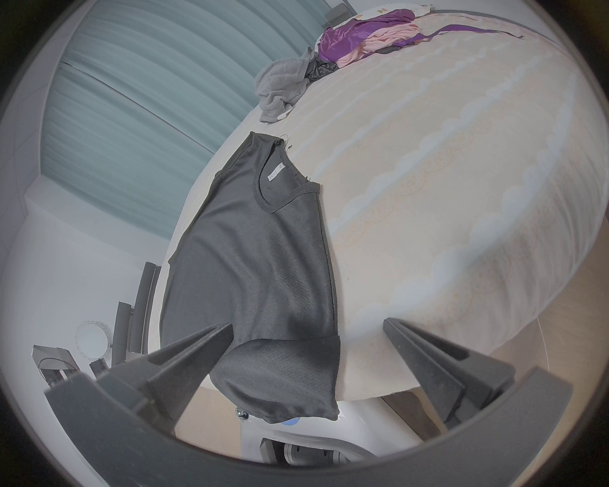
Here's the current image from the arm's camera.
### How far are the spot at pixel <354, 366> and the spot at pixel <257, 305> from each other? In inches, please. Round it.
4in.

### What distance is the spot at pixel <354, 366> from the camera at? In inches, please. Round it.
3in.

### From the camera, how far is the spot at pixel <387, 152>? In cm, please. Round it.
13cm.

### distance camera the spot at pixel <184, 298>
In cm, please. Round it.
31cm.

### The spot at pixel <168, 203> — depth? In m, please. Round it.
1.64m.

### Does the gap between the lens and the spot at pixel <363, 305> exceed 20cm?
No.

